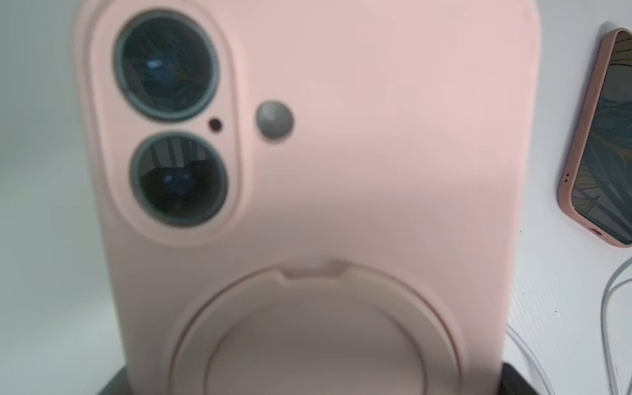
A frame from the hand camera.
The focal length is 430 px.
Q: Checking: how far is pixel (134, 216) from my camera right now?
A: 2.9 inches
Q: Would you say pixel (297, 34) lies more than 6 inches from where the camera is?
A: No
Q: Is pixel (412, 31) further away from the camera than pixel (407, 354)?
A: No
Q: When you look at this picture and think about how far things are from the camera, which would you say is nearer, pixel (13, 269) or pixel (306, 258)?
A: Pixel (306, 258)
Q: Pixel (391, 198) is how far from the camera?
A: 2.9 inches
